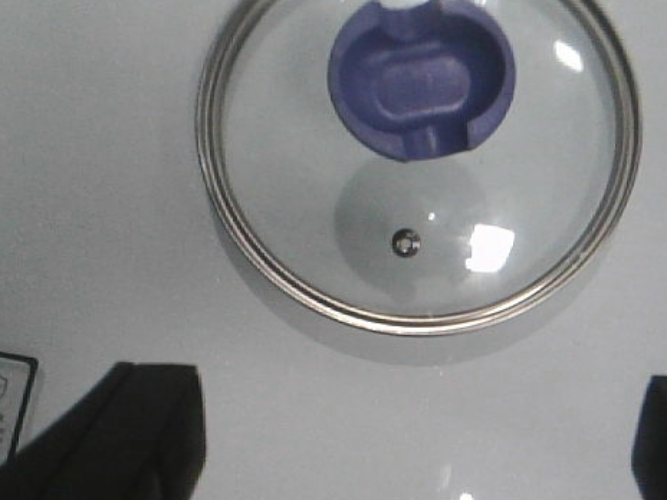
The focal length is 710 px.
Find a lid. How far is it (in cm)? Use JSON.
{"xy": [419, 128], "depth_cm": 22.6}
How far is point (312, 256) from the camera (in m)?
0.28
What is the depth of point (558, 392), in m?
0.27
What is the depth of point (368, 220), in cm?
27.7
